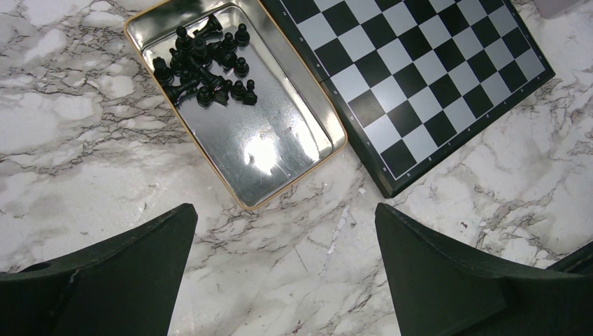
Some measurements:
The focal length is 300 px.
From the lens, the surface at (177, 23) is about 11.4 inches away.
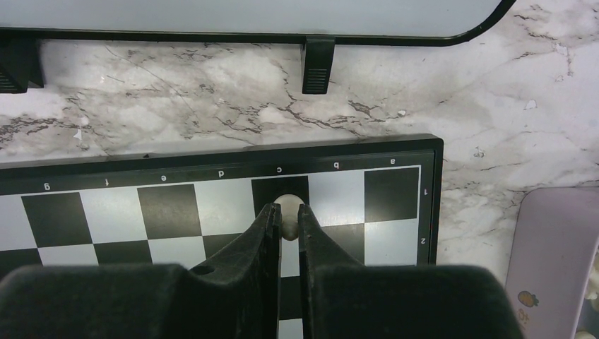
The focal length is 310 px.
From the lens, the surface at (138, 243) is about 7.0 inches away.
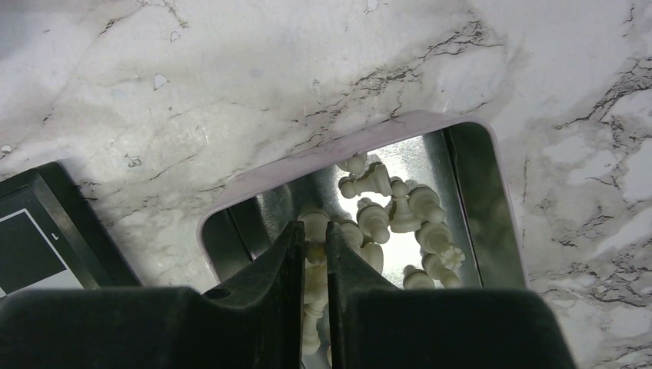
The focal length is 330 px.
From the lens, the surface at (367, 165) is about 6.5 inches away.
